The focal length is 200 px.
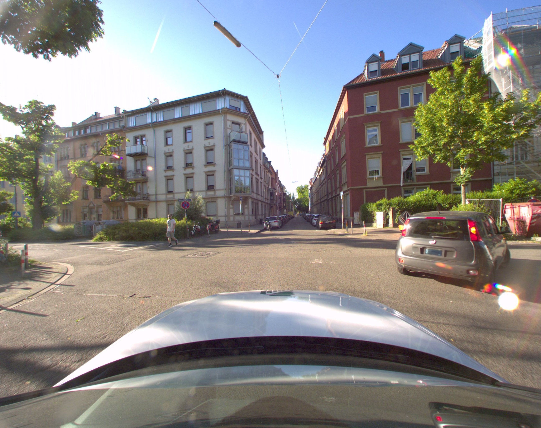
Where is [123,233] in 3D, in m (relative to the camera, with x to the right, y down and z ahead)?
(-11.68, 1.55, 15.63)

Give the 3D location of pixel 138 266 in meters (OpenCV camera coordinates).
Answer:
(-4.57, 1.79, 6.84)

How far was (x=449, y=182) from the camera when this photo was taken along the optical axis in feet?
61.7

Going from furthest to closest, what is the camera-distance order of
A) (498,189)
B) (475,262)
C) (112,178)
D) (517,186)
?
1. (112,178)
2. (498,189)
3. (517,186)
4. (475,262)

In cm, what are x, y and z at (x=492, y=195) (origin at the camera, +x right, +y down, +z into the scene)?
(1564, -124, 1454)

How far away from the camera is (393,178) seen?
793 inches

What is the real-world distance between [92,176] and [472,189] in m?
37.4

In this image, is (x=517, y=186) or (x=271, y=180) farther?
(x=271, y=180)

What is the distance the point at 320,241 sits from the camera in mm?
11235

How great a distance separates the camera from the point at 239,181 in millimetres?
24634

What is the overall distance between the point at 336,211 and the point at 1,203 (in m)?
41.2

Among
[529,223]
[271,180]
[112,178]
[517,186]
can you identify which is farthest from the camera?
[271,180]

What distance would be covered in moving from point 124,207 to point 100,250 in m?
22.8

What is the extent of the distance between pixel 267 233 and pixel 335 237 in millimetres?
6875

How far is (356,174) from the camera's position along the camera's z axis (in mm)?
21062

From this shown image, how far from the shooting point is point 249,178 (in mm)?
25499

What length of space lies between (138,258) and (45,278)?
2.67 metres

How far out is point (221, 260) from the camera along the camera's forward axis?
23.1 ft

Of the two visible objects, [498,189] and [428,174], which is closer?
[498,189]

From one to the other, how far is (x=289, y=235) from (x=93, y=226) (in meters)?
17.0

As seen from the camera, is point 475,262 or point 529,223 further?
point 529,223

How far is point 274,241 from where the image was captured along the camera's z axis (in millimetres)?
11570

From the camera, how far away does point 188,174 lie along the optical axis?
2675 cm
